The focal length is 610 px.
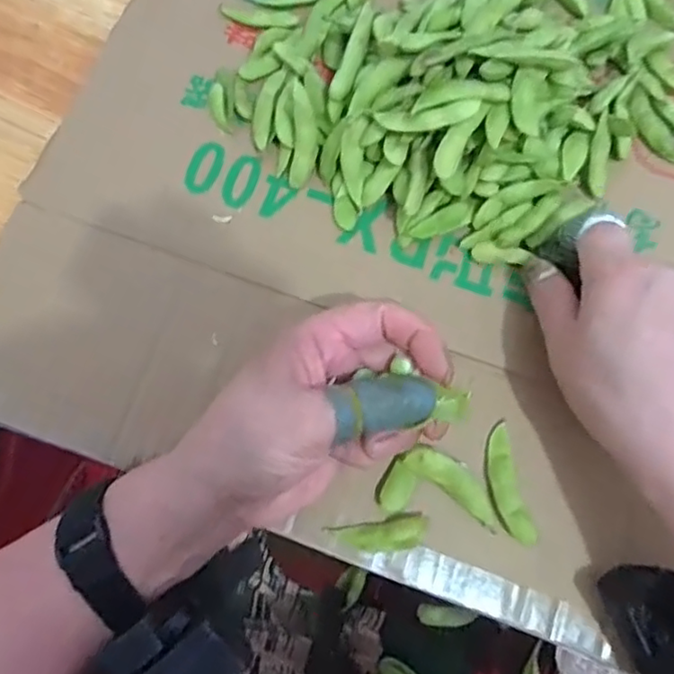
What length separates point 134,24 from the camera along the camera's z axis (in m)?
0.36

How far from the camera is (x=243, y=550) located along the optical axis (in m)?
0.54

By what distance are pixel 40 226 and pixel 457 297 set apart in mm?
253

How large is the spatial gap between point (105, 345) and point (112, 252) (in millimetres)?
53

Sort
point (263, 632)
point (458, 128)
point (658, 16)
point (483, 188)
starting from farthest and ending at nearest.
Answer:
point (263, 632)
point (658, 16)
point (483, 188)
point (458, 128)

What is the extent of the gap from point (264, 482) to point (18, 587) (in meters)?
0.12

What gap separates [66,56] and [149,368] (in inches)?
8.60

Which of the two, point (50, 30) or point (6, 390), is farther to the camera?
point (50, 30)

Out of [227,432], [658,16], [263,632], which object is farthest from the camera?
[263,632]

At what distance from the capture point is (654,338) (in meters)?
0.26

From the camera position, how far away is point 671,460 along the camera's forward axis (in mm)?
256

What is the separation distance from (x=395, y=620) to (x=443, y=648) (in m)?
0.04

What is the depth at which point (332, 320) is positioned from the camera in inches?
10.85

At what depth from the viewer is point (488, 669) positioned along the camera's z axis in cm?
49.3

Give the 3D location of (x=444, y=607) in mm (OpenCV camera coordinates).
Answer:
(81, 206, 516)

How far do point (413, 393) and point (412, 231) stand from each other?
11.1cm

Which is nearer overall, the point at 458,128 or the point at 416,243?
the point at 458,128

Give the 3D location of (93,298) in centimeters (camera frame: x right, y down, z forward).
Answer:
(-13.6, -2.3, 32.8)

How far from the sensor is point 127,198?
1.101 ft

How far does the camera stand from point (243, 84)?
35.7 centimetres

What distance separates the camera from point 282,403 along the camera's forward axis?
25.5cm

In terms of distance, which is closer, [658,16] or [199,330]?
[199,330]

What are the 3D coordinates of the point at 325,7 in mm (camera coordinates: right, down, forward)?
(-8, -212, 365)
